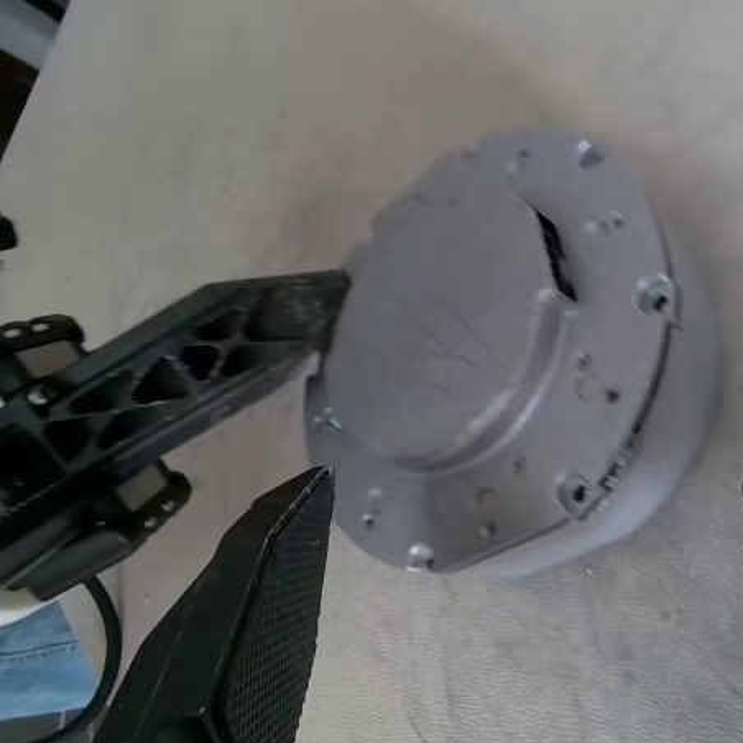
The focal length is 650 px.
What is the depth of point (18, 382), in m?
0.13
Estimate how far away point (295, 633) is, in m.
0.08
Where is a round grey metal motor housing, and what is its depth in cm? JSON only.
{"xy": [512, 390], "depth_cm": 11.4}
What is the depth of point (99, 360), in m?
0.13
